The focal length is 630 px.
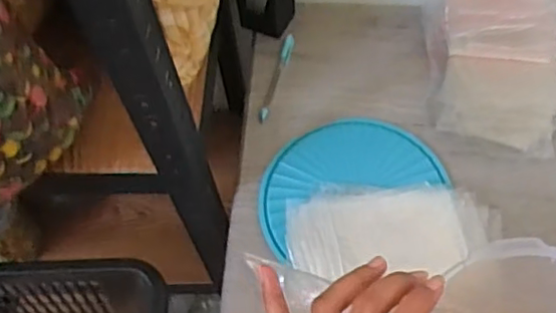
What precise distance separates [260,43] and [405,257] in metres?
0.340

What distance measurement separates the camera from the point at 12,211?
976 mm

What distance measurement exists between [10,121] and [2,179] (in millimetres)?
60

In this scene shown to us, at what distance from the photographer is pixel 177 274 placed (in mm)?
1057

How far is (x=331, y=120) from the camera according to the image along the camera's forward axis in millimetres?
753

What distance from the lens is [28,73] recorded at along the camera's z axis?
551 millimetres

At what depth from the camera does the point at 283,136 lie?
743mm

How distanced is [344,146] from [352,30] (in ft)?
0.581

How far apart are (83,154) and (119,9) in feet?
0.849

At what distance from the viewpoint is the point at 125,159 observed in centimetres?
63.7

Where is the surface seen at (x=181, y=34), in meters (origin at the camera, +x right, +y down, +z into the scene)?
(-0.099, -0.126, 0.646)

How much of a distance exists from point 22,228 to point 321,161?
523 millimetres

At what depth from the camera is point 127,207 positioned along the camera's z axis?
1.012 m

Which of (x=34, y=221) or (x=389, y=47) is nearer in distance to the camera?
(x=389, y=47)

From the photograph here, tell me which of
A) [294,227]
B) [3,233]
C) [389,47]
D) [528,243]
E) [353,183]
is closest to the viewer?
[528,243]

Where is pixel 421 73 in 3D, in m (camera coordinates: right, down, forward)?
(0.176, -0.102, 0.754)

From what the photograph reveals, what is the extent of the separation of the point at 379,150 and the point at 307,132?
8.8 centimetres

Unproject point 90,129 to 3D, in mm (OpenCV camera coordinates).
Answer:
(-190, -28, 653)

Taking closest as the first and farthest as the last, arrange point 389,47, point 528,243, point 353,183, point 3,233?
point 528,243, point 353,183, point 389,47, point 3,233

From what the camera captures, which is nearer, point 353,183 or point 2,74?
point 2,74

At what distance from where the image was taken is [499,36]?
68.8 centimetres

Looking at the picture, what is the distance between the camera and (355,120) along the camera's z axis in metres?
0.750

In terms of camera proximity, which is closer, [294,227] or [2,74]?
[2,74]
